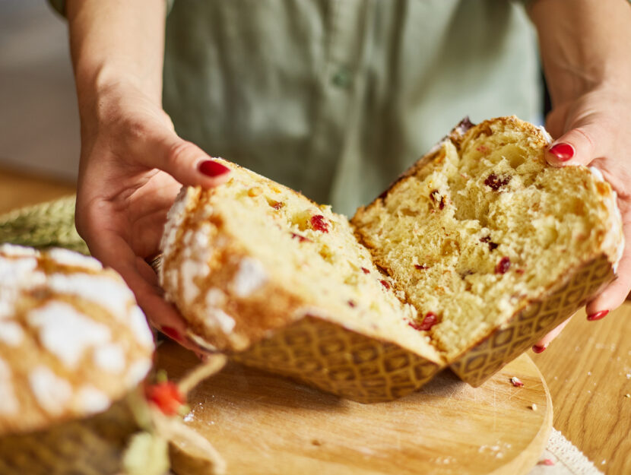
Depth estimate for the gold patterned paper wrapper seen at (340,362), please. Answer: 41.3 centimetres.
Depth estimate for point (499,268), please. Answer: 44.4 centimetres.
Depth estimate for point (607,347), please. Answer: 53.2 centimetres.
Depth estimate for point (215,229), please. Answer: 40.9 centimetres.
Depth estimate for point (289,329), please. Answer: 39.2 centimetres.
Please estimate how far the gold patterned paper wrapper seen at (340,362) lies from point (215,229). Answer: 8.3 centimetres.
